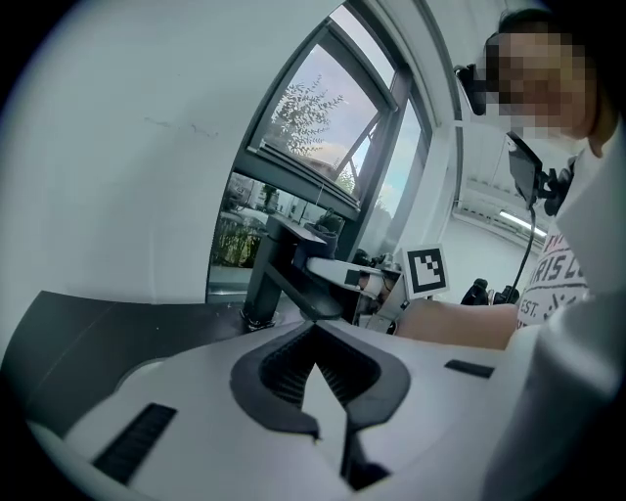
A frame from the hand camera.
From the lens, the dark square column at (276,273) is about 0.182 meters away.
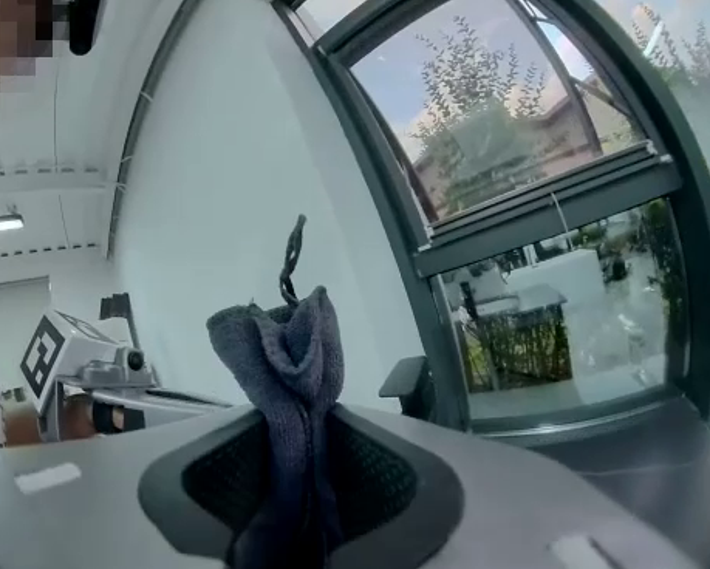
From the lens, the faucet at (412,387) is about 0.247 meters away.
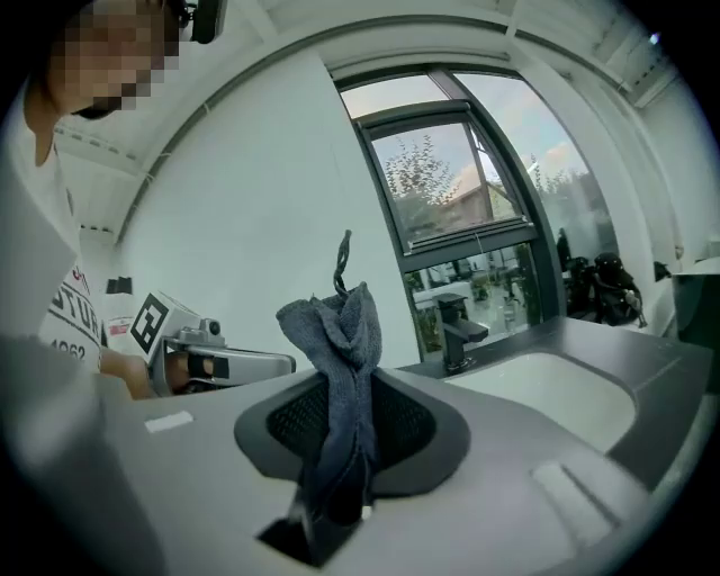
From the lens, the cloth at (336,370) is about 0.089 meters away.
